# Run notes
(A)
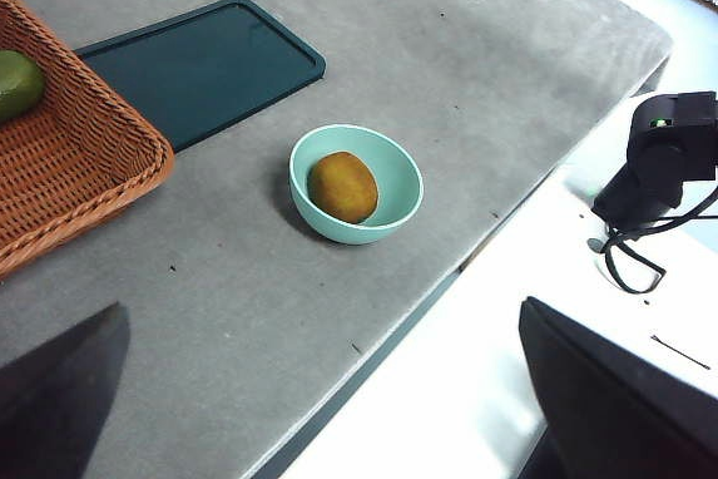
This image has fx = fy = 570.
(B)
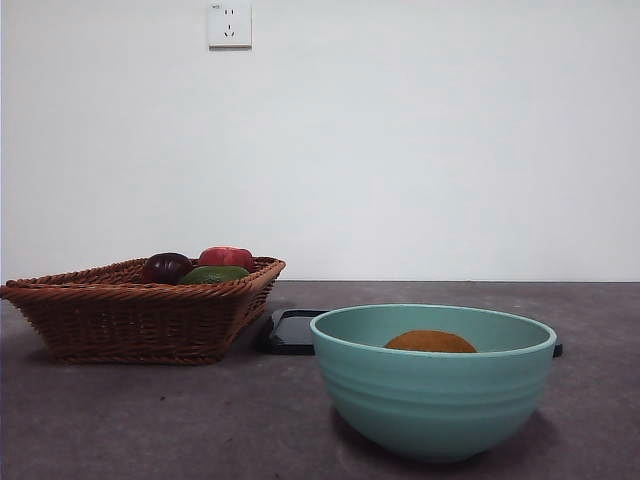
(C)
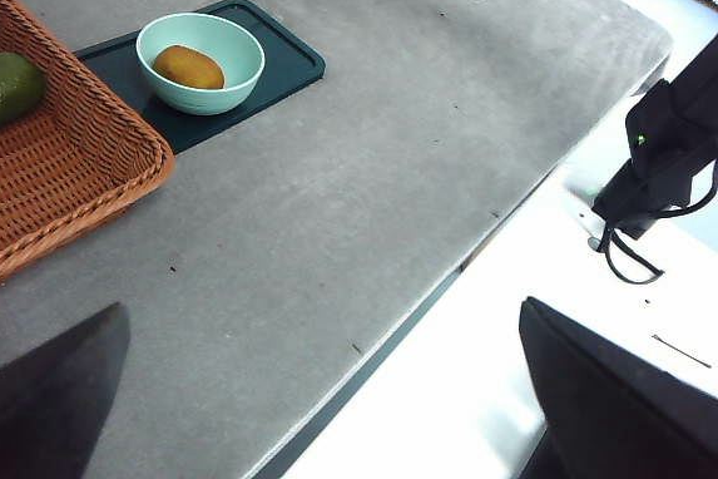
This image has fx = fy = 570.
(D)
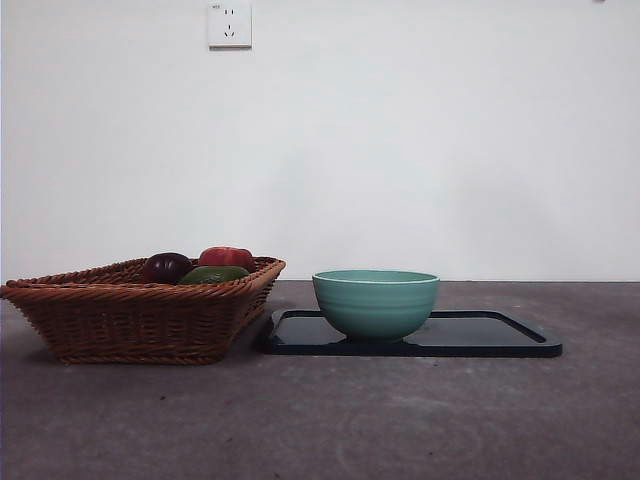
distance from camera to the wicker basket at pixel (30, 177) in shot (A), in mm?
The estimated depth of the wicker basket at pixel (30, 177) in shot (A) from the camera is 468 millimetres.
